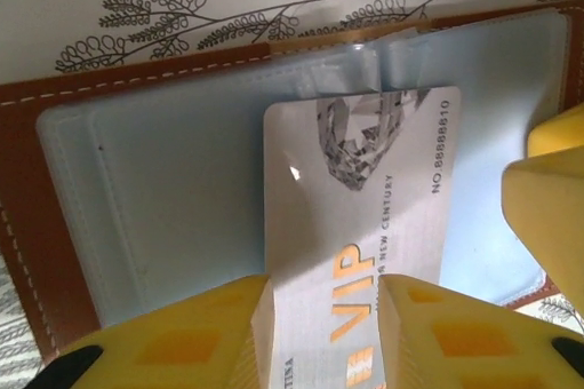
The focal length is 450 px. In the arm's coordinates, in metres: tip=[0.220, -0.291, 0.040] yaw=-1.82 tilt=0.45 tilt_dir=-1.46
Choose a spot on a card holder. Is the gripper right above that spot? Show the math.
Card holder: at (79, 112)
Where the gripper would land: (308, 268)
Error right in the image ≈ -0.041 m
Error up in the image ≈ 0.040 m
Image right, in the arm's axes = (cos(yaw), sin(yaw)) = (cos(-1.82), sin(-1.82)) = (-0.247, -0.969)
Image up, in the arm's axes = (-sin(yaw), cos(yaw)) = (0.969, -0.247)
Move = error right × image right + error up × image up = -0.041 × (-0.247, -0.969) + 0.040 × (0.969, -0.247) = (0.049, 0.030) m
New position = tip + move = (0.220, -0.291) + (0.049, 0.030) = (0.269, -0.261) m
Distance to move = √(0.049² + 0.030²) = 0.057 m
Lined up (within 0.02 m)? 0.057 ≥ 0.02, so no
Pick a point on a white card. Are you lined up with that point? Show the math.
White card: at (358, 165)
Where the gripper would land: (308, 268)
Error right in the image ≈ 0.014 m
Error up in the image ≈ 0.023 m
Image right, in the arm's axes = (cos(yaw), sin(yaw)) = (cos(-1.82), sin(-1.82)) = (-0.247, -0.969)
Image up, in the arm's axes = (-sin(yaw), cos(yaw)) = (0.969, -0.247)
Move = error right × image right + error up × image up = 0.014 × (-0.247, -0.969) + 0.023 × (0.969, -0.247) = (0.019, -0.019) m
New position = tip + move = (0.220, -0.291) + (0.019, -0.019) = (0.239, -0.310) m
Distance to move = √(0.019² + (-0.019)²) = 0.027 m
Lined up (within 0.02 m)? 0.027 ≥ 0.02, so no
